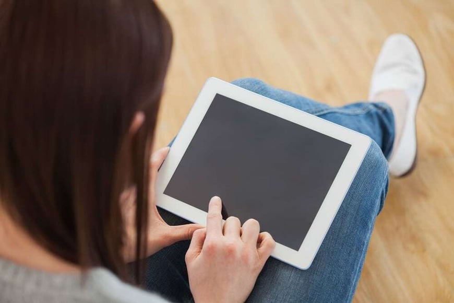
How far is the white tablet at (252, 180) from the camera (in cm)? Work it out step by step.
Edge pixels: (177, 134), (340, 205)
True size ≈ 22.6 cm
Size in the image = √((340 - 177)² + (205 - 134)²) = 178 px
Focal length ≈ 1090 px
Distance = focal length · true size / size in the image = 1090 · 22.6 / 178 = 138.4 cm
